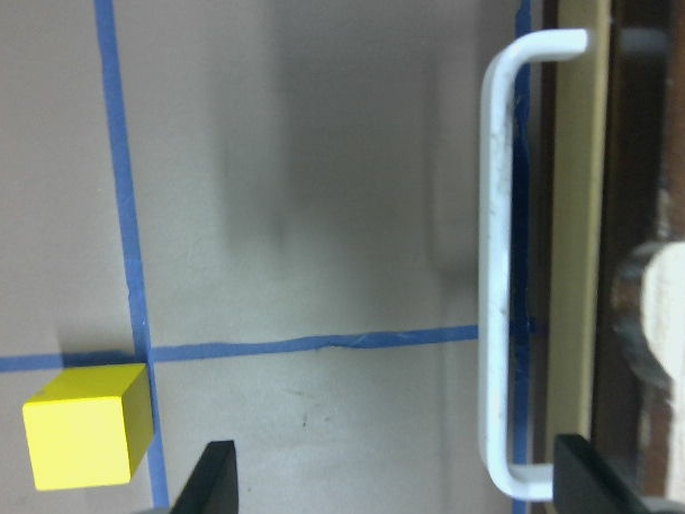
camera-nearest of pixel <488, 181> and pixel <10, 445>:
pixel <488, 181>
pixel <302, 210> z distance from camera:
12.5 in
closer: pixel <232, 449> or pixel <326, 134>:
pixel <232, 449>
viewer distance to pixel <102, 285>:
12.3 in
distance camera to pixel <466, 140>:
12.6 in
